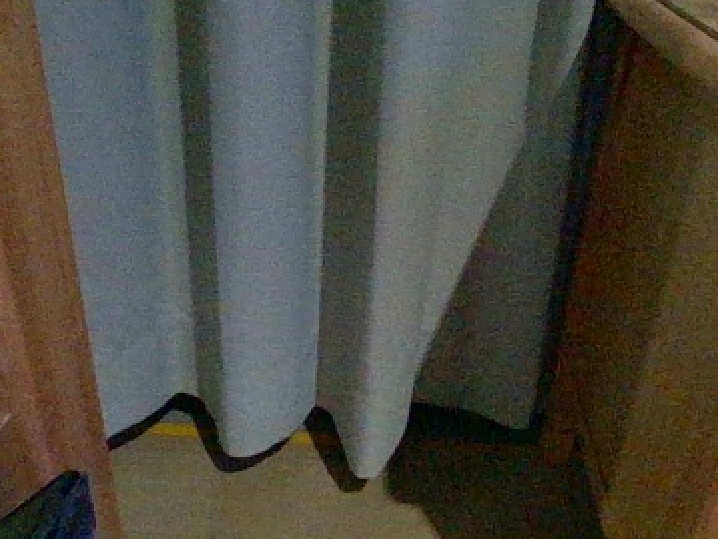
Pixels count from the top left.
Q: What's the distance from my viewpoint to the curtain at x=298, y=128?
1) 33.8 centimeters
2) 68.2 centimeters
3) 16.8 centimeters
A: 2
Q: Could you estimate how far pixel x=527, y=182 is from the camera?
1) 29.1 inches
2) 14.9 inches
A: 1
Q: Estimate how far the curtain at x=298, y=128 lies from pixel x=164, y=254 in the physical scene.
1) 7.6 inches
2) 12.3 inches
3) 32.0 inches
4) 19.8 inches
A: 1
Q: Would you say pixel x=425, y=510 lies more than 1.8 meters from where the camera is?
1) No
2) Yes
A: 1
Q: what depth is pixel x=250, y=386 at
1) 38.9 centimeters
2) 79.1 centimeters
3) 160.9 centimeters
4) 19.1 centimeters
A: 2
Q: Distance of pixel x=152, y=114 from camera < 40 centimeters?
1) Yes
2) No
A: 2
